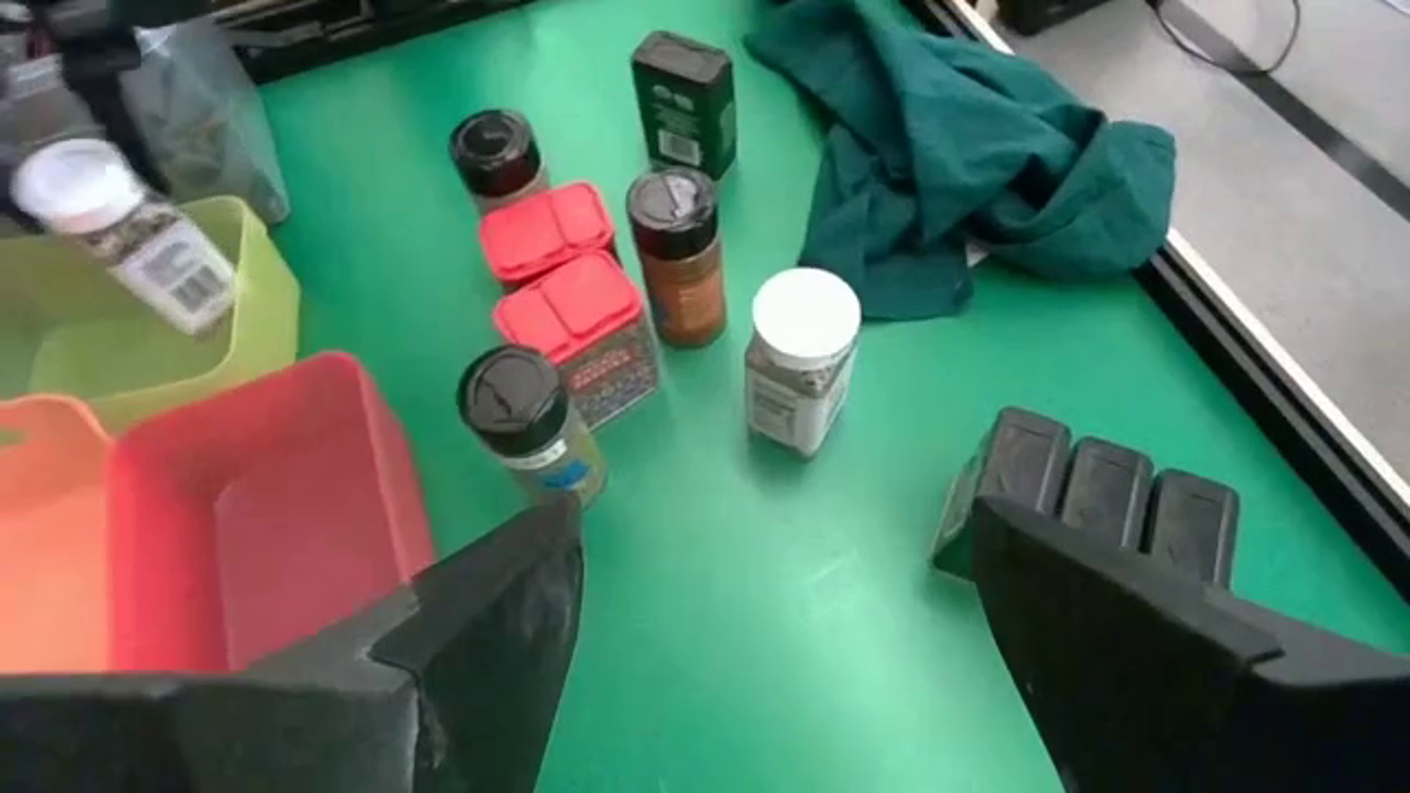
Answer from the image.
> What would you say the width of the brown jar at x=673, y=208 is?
0.039 m
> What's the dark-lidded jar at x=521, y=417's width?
0.040 m
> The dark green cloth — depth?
0.400 m
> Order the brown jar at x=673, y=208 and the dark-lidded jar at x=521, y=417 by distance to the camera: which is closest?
the dark-lidded jar
